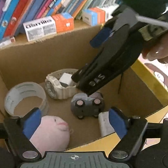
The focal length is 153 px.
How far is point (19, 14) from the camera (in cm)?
40.7
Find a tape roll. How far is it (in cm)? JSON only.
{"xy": [25, 99], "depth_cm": 31.5}
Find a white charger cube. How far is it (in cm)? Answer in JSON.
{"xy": [66, 78], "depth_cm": 32.3}
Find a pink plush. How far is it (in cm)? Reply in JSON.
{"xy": [50, 133], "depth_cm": 20.8}
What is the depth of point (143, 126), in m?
0.083
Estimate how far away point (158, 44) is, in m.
0.122
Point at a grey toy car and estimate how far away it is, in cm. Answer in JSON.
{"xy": [88, 105], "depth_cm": 25.6}
